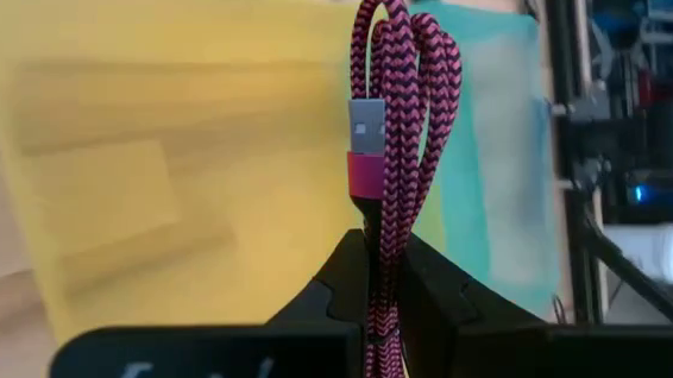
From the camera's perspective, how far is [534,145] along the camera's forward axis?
1.158 feet

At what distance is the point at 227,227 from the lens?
0.21 metres

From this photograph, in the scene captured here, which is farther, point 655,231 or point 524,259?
point 655,231

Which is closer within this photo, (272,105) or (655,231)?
(272,105)

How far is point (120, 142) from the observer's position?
17.7 centimetres

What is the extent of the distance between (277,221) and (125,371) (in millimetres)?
197

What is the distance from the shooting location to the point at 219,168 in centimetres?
20.8

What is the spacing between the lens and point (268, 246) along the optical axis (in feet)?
0.75

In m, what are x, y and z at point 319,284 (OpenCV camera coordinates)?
(-0.003, 0.018, 0.073)

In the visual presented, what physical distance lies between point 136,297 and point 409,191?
0.15m

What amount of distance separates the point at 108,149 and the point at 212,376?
167 mm

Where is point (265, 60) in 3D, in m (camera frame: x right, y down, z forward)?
(-0.041, -0.076, 0.227)

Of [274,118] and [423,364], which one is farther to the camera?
[274,118]

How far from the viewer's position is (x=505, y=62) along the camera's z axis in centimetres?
35.1

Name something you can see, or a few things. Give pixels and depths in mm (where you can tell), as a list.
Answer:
- yellow bin (143, 145): 183 mm
- pink cable (395, 145)

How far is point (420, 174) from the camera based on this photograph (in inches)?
3.43

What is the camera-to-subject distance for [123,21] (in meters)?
0.18

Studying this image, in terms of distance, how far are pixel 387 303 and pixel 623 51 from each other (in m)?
3.99
